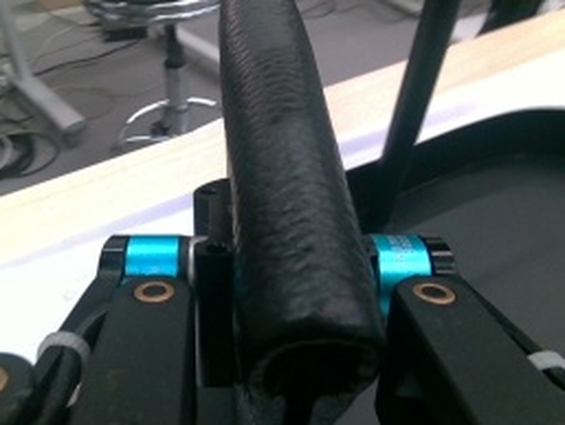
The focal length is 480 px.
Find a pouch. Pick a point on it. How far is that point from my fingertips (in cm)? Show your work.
Where the fingertips would meet: at (265, 249), depth: about 11.4 cm
Pouch: at (291, 175), depth: about 8.4 cm
Forward = object depth - fingertip depth = 8.4 - 11.4 = -3.0 cm
Right of the fingertips: about 0.2 cm
Down from the fingertips: about -1.5 cm
Total distance = sqrt(forward^2 + right^2 + down^2) = sqrt((-3.0)^2 + 0.2^2 + (-1.5)^2) = 3.4 cm
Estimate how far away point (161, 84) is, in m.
1.610
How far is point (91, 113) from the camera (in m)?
1.490
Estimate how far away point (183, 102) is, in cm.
111.8
